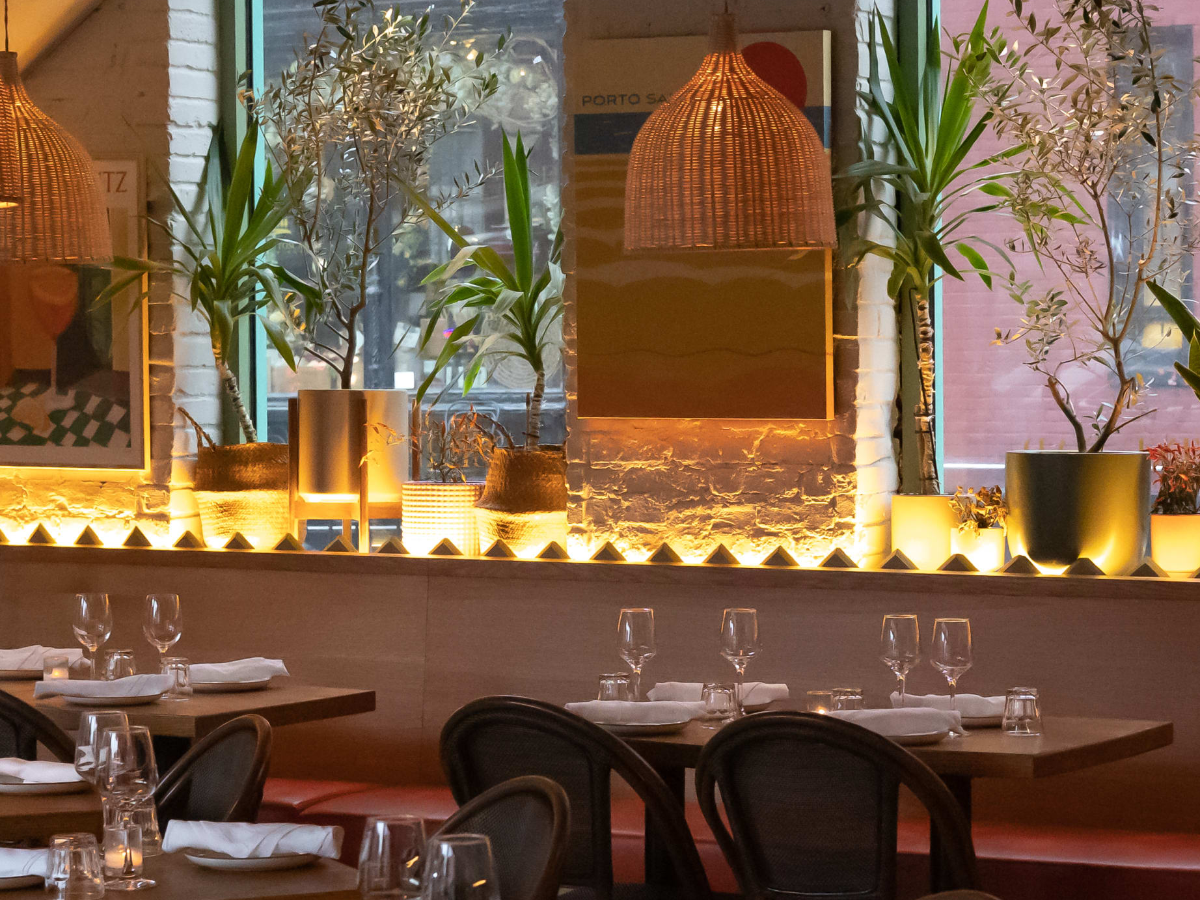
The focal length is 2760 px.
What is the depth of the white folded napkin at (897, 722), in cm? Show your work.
Edge pixels: (825, 712), (951, 713)
Physical size ~ 25.6 cm
Size in the image = sqrt((951 - 825)**2 + (713 - 712)**2) = 126 px
Depth = focal length * physical size / size in the image = 2760 * 25.6 / 126 = 560.8 cm
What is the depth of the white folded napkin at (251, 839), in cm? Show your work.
Edge pixels: (163, 838), (339, 842)
Physical size ~ 26.7 cm
Size in the image = sqrt((339 - 163)**2 + (842 - 838)**2) = 176 px
Depth = focal length * physical size / size in the image = 2760 * 26.7 / 176 = 418.7 cm
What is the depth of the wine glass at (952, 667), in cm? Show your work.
Edge pixels: (955, 618), (955, 729)
Physical size ~ 23.5 cm
Size in the image = 729 - 618 = 111 px
Depth = focal length * physical size / size in the image = 2760 * 23.5 / 111 = 584.3 cm
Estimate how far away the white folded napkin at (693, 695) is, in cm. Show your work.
Edge pixels: (648, 695), (789, 695)
Physical size ~ 32.0 cm
Size in the image = 789 - 648 = 141 px
Depth = focal length * physical size / size in the image = 2760 * 32.0 / 141 = 626.4 cm
